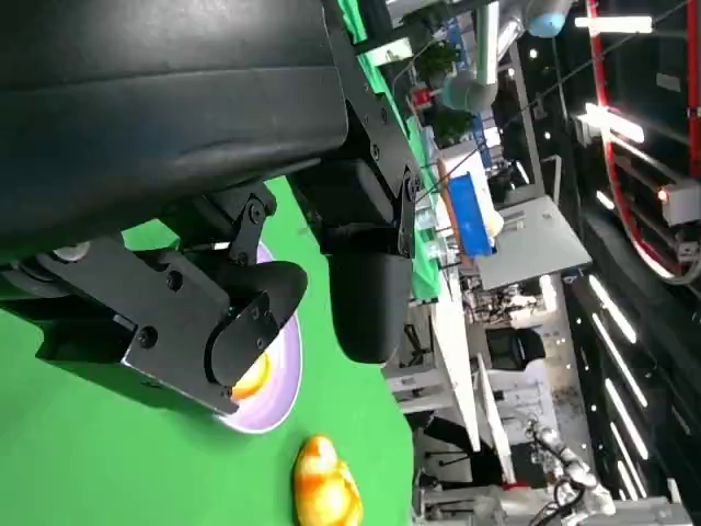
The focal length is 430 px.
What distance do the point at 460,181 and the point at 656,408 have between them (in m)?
4.921

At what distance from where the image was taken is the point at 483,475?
2.902 m

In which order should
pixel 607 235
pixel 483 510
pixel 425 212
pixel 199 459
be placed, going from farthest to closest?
pixel 607 235, pixel 483 510, pixel 425 212, pixel 199 459

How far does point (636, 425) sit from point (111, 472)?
5816mm

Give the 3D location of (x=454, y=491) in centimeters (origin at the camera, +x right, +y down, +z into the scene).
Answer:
(63.2, 147.7, 277.9)

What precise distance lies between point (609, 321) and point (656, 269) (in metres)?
0.829

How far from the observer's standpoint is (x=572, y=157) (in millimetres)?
5370

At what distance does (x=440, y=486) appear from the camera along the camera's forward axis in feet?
10.233

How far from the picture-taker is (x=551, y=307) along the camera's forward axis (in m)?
5.250

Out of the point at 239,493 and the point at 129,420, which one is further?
the point at 239,493

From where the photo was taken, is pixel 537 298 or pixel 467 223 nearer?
pixel 467 223

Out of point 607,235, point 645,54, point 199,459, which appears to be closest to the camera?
point 199,459

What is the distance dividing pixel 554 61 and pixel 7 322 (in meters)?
5.925

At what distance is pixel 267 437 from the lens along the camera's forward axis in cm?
41.9

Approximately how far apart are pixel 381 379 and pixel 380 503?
8.47 inches

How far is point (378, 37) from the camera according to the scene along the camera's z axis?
0.950 meters

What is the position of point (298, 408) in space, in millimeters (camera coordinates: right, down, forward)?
(-66, 163, 488)

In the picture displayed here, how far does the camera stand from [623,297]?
515.6cm

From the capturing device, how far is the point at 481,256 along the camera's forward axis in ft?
5.417

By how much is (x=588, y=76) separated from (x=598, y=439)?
4.260 m

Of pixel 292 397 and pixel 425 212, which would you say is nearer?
pixel 292 397

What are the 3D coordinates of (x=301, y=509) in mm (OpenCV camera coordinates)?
(-54, 244, 426)

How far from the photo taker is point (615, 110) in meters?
4.894
